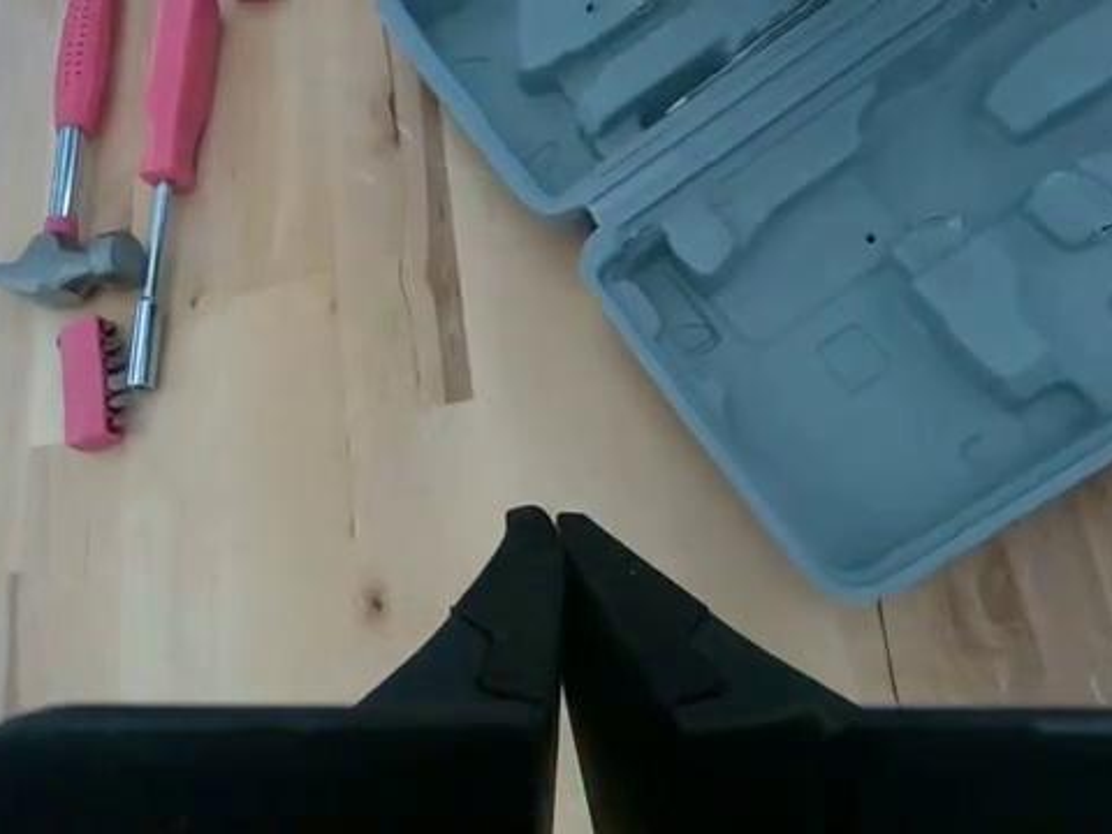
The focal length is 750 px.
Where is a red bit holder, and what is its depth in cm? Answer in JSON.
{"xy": [91, 346], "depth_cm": 27.5}
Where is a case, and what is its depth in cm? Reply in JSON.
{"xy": [900, 188], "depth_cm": 21.0}
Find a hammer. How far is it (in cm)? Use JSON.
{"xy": [61, 267], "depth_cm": 27.9}
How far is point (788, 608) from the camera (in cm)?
19.9
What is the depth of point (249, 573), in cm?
24.3
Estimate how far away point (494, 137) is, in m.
0.24
